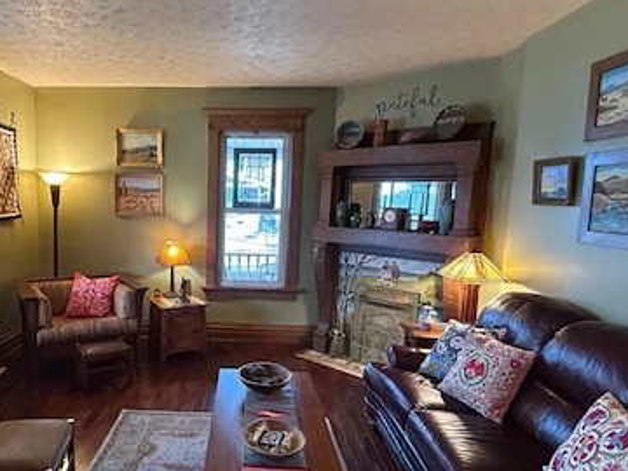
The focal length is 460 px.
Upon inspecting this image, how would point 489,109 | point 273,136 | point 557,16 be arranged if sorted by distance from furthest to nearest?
point 273,136 > point 489,109 > point 557,16

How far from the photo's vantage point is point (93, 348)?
10.6ft

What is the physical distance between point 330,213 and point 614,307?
2.28 m

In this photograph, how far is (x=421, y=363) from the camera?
9.79 ft

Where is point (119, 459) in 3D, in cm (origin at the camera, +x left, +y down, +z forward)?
(108, 125, 234)

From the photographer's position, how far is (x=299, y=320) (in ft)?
15.4

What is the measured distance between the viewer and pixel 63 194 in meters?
4.21

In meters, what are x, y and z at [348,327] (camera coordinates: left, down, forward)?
(-0.27, 0.88, 4.49)

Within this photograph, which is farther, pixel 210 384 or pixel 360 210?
pixel 360 210

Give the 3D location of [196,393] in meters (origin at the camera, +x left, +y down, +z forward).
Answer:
(0.91, 1.20, 3.34)

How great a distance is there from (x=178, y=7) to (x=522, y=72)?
2285 millimetres

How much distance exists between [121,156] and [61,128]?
24.8 inches

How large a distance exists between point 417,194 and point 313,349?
5.74 feet

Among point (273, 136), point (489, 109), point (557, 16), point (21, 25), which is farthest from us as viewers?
point (273, 136)

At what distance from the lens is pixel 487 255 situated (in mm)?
3748

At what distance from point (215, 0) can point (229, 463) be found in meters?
2.25

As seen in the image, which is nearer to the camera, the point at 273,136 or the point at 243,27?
the point at 243,27

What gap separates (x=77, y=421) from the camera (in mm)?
2708

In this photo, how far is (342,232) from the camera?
425cm

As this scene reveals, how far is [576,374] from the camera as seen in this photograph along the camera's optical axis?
232 cm

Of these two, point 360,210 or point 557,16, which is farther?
point 360,210

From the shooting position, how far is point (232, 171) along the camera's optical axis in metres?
4.52

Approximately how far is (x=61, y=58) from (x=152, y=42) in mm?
829
